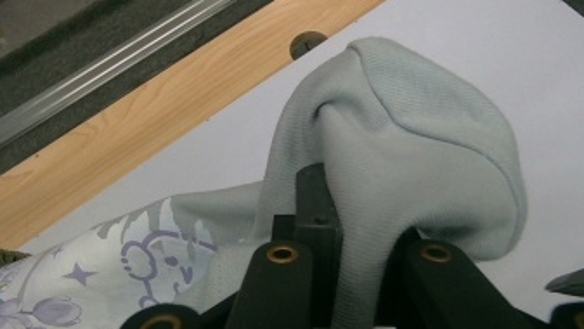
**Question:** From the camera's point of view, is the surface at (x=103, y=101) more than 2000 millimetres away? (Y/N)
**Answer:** N

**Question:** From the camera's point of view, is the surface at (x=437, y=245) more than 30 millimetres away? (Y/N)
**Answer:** Y

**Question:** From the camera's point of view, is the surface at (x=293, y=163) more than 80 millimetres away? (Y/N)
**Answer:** Y

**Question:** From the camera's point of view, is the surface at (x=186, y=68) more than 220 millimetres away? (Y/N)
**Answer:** Y

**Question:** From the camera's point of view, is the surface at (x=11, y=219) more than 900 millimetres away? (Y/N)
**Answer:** N

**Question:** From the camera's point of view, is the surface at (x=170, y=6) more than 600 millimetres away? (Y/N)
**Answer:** Y

